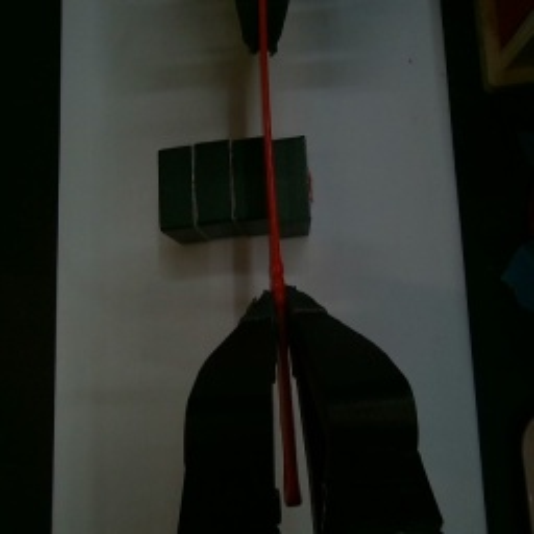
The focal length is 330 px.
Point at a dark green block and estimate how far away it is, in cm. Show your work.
Pixel: (211, 159)
Endpoints: (197, 191), (230, 188)
Size in pixels = sqrt((230 - 197)^2 + (191 - 188)^2) = 33 px
Real size: about 1.6 cm
Depth = focal length * real size / size in pixels = 330 * 1.6 / 33 = 16.0 cm
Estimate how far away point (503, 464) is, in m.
0.171
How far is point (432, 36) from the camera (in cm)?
18.7
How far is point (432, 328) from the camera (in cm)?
17.8
